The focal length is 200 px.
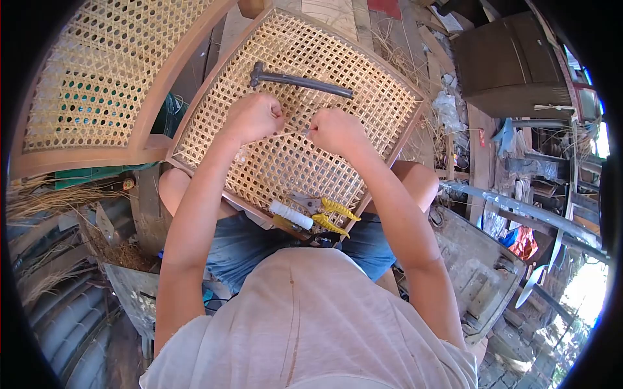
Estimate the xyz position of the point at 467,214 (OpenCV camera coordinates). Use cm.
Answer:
(111.2, 5.2, 110.1)

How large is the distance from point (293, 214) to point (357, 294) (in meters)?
0.223

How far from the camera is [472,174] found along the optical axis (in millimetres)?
1045

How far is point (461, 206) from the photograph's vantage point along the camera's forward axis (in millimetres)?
1205

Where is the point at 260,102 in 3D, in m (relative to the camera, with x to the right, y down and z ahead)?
(-0.084, -0.173, 0.289)

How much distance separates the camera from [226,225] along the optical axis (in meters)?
0.433

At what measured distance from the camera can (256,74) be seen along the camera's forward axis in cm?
33.4

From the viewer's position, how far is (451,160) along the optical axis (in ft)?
3.451

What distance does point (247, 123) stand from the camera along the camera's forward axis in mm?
283

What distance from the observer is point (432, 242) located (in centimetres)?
26.7

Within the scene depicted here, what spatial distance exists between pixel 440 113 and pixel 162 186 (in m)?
1.495

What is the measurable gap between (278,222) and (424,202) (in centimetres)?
35.5

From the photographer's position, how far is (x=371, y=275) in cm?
49.0

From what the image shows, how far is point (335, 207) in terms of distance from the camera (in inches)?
17.25

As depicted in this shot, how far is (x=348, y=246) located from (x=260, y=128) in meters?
0.342

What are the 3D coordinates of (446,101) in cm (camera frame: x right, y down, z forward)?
(89.9, -70.8, 97.0)

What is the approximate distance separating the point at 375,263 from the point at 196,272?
413 mm

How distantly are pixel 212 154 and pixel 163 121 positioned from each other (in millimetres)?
429
